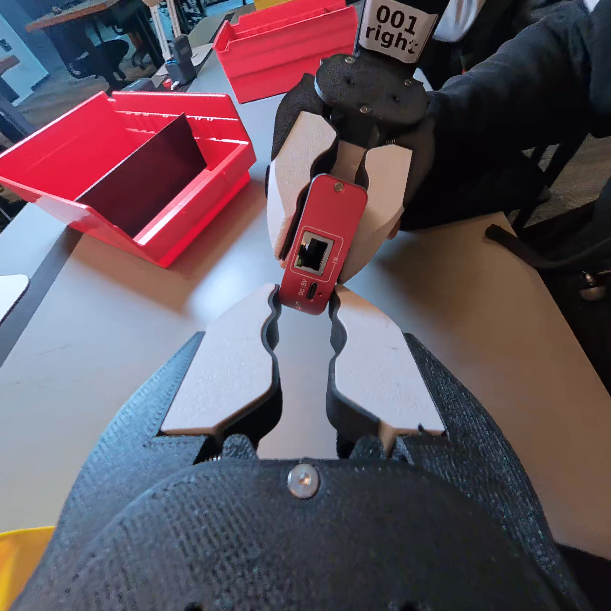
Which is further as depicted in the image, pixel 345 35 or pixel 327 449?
pixel 345 35

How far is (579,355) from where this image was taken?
0.188 meters

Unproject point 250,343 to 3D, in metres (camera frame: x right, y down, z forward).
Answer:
(-0.019, 0.013, 0.089)

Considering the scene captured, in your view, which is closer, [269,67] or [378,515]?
[378,515]

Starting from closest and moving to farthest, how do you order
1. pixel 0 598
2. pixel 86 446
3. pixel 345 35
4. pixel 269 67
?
pixel 0 598
pixel 86 446
pixel 345 35
pixel 269 67

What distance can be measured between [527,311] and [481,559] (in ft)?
0.765

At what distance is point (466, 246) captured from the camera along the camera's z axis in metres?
0.256

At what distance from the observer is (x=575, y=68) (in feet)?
0.810

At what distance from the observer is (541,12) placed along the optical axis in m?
0.518

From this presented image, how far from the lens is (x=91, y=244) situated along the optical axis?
1.250 ft

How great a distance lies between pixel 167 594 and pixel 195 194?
0.335 metres

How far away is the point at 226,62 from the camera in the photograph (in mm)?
525

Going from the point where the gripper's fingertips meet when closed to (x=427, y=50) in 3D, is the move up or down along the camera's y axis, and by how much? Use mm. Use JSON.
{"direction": "up", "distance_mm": 718}

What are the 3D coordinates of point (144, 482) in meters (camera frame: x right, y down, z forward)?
(-0.033, 0.036, 0.053)

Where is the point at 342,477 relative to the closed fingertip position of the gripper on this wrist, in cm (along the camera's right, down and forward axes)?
(0.8, 4.3, -9.4)

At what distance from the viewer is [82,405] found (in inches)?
9.63

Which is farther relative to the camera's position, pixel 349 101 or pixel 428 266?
pixel 428 266

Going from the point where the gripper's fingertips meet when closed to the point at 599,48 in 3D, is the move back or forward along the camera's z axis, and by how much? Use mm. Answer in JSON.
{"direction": "forward", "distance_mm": 86}

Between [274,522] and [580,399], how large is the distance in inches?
9.20

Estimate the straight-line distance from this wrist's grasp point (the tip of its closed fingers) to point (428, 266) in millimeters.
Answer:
164

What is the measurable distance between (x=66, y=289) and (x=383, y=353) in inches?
16.76

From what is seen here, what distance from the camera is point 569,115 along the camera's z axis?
267 millimetres

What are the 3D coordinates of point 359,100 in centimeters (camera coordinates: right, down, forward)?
(3.3, -12.4, 15.5)

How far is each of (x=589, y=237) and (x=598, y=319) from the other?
0.072 m

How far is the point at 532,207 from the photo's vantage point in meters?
0.321

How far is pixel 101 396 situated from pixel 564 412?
377 millimetres

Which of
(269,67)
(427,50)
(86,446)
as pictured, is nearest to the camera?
(86,446)
